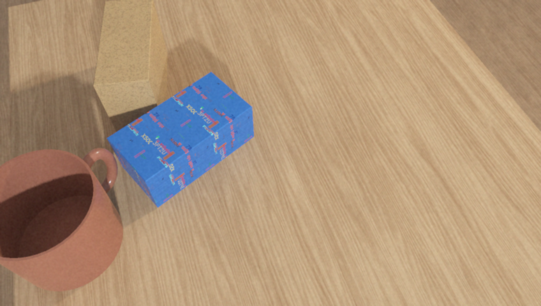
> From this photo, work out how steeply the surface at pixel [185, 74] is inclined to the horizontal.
~0 deg
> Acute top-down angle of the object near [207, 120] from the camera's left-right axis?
~43 deg
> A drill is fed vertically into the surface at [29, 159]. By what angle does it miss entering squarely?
~90 deg
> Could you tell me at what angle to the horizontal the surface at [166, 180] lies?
~90 deg
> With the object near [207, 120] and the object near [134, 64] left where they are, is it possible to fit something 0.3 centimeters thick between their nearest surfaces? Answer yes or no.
yes
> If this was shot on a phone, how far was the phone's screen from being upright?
~57 deg
